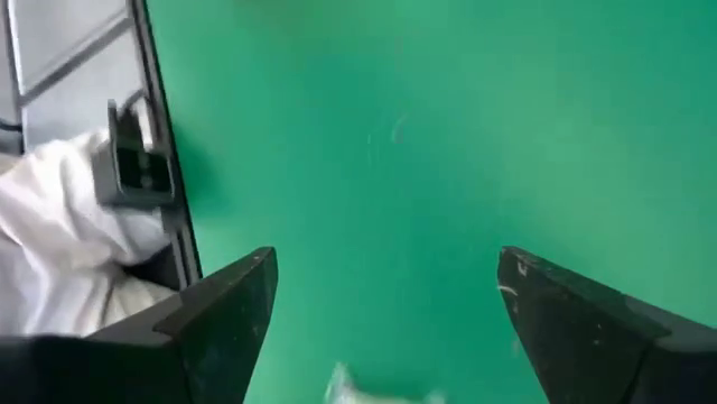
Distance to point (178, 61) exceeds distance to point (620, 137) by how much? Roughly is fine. around 5 inches
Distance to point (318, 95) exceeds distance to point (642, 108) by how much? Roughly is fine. around 3 inches
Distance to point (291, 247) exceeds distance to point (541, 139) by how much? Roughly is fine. around 2 inches
